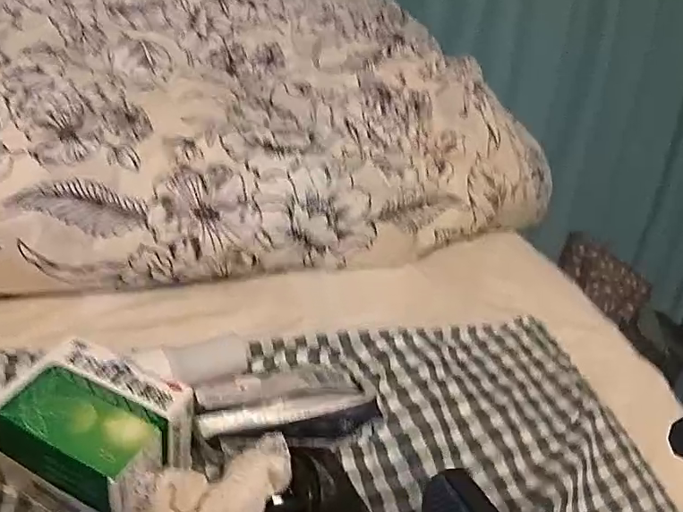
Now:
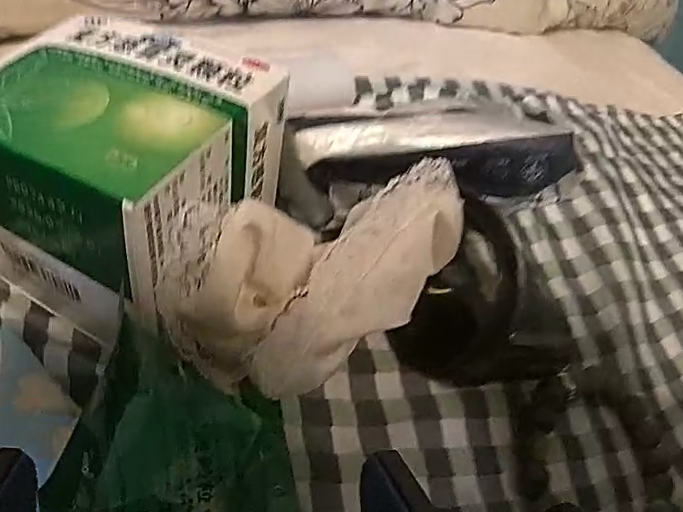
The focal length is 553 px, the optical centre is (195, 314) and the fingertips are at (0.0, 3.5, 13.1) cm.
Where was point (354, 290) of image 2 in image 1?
[223, 511]
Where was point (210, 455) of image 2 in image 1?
out of view
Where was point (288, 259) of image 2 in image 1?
[191, 495]
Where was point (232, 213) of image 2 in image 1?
[161, 476]
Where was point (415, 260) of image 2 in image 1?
[257, 493]
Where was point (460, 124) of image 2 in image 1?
[297, 403]
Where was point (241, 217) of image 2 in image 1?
[165, 479]
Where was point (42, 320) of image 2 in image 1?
out of view
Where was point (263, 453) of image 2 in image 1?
out of view
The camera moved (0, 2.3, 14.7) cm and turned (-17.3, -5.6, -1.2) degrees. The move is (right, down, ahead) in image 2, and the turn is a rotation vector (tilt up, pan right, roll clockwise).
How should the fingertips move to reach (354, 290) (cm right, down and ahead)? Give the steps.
Match in image 1: (223, 511)
Lens distortion: small
Without the rotation = (223, 511) rotated by (17.3, 5.6, 1.2) degrees = (273, 338)
Disparity in x = 273 − 354 = -81 px
Pixels from centre = 273 − 195 = 78 px
Depth = (focal length × move right − pixels from centre × move ahead) ÷ disparity = (553 × 0 − 78 × 14.7) ÷ (-81) = (0 − 1146.6) ÷ (-81) = -1146.6 ÷ (-81) = 14.2 cm
Right of the camera = (x − centre x) × depth ÷ focal length = (354 − 195) × 14.2 ÷ 553 = 4.1 cm
Down from the camera = (y − centre y) × depth ÷ focal length = (290 − 314) × 14.2 ÷ 553 = -0.6 cm
Offset = (right, down, depth) − fingertips = (4.1, -0.6, 14.2) − (0.0, 3.5, 13.1) = (4.1, -4.1, 1.1) cm
Between the fingers? no
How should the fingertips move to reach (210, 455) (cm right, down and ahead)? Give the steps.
Match in image 1: out of view, so can't triangulate
Estimated depth ≈ 12.5 cm
Right of the camera = (x − centre x) × depth ÷ focal length = (210 − 195) × 12.5 ÷ 553 = 0.3 cm
Down from the camera = (y − centre y) × depth ÷ focal length = (455 − 314) × 12.5 ÷ 553 = 3.2 cm
Offset = (right, down, depth) − fingertips = (0.3, 3.2, 12.5) − (0.0, 3.5, 13.1) = (0.3, -0.3, -0.6) cm
Between the fingers? yes
